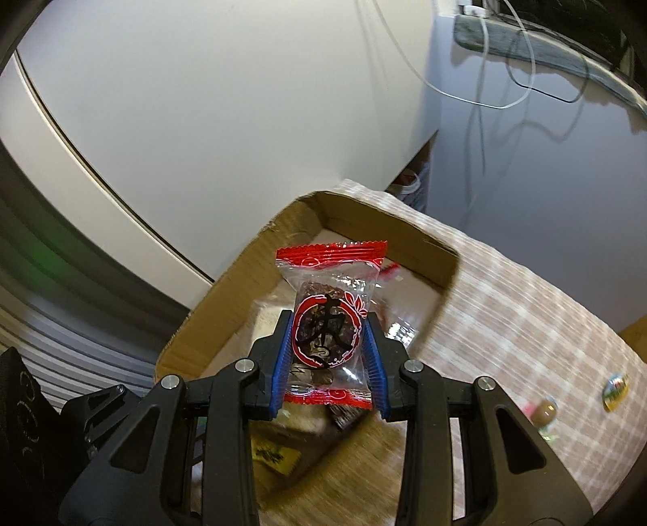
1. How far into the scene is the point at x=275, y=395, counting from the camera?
Maybe 7.0 centimeters.
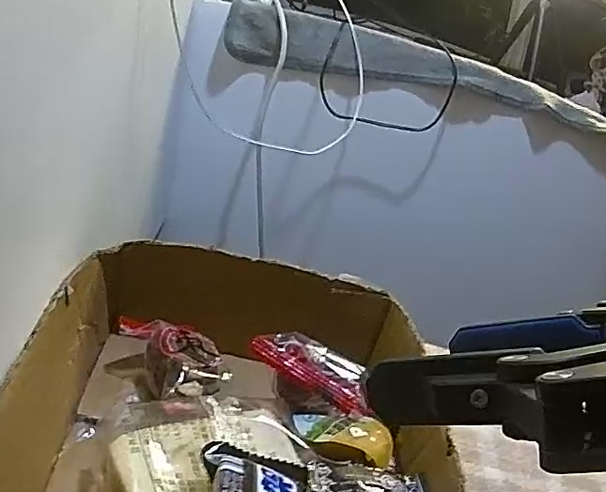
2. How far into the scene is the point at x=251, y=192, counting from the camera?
Maybe 75.5 centimeters.
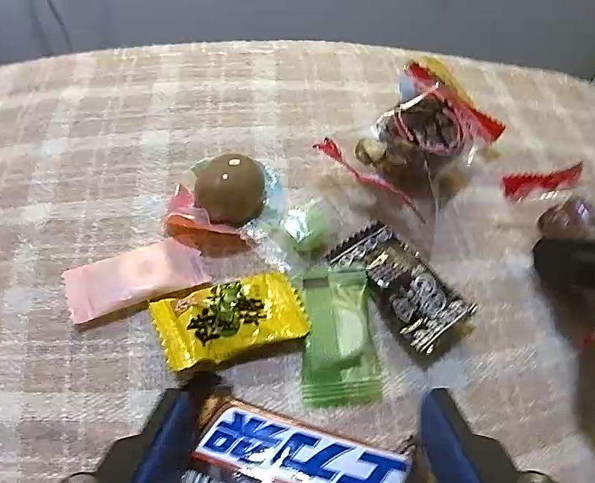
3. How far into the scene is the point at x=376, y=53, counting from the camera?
Maybe 23.5 centimeters.
